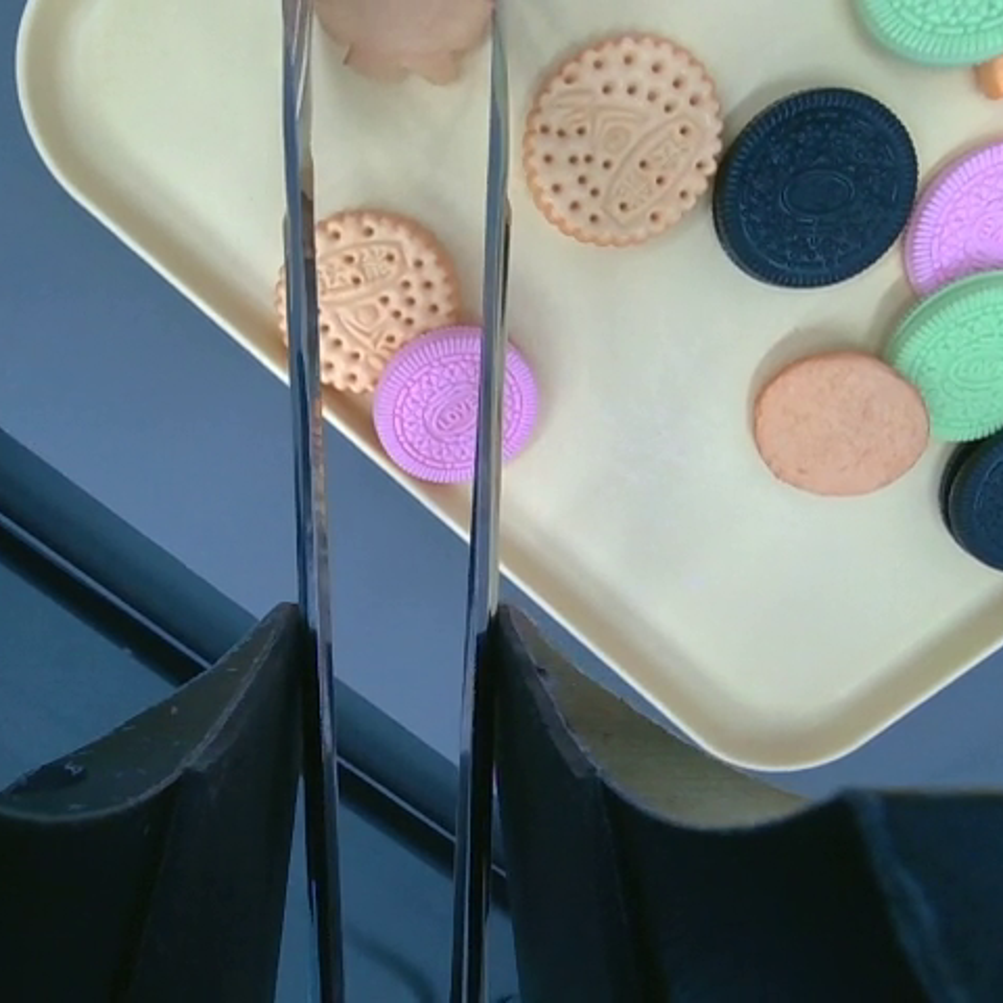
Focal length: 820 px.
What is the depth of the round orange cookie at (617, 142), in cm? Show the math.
Actual span ≈ 4.7 cm
Edge pixels: (530, 186), (715, 94)
Apparent span = √((715 − 530)² + (186 − 94)²) = 207 px
Distance from the camera = focal length × actual span / apparent span = 820 × 4.7 / 207 = 18.6 cm
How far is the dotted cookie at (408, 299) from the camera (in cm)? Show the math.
Actual span ≈ 3.6 cm
Edge pixels: (320, 303), (458, 298)
Apparent span = √((458 − 320)² + (303 − 298)²) = 138 px
Distance from the camera = focal length × actual span / apparent span = 820 × 3.6 / 138 = 21.4 cm
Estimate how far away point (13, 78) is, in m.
0.214
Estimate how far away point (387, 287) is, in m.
0.214
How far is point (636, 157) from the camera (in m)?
0.197
